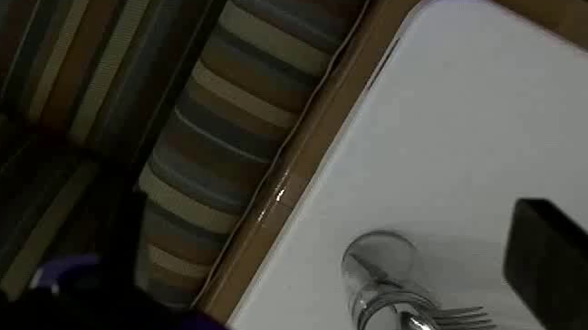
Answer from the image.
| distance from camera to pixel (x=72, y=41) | 87 centimeters. |
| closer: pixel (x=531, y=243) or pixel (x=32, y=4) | Pixel (x=531, y=243). |
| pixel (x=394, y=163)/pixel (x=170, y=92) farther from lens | Pixel (x=170, y=92). |
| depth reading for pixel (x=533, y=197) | 68 centimeters. |
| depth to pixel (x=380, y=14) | 66 centimeters. |
